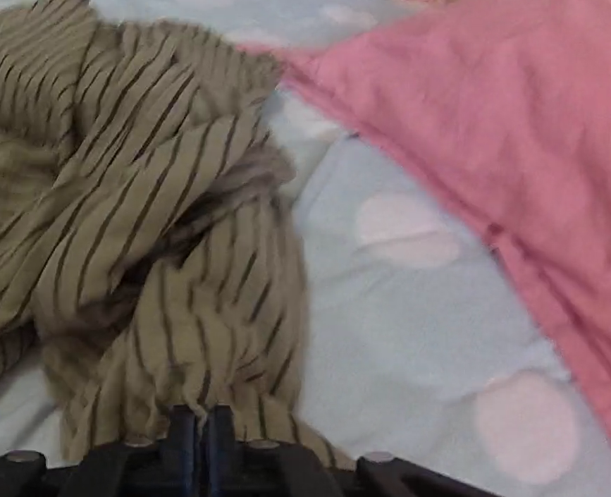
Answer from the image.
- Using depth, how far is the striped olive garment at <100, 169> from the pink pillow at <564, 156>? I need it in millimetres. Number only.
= 303
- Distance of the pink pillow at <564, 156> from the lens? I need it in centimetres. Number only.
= 34.1
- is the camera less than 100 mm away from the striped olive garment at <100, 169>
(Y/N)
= N
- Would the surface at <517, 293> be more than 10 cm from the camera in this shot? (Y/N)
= Y
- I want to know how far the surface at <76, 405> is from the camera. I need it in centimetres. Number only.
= 19.5
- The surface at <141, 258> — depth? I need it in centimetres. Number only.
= 21.1
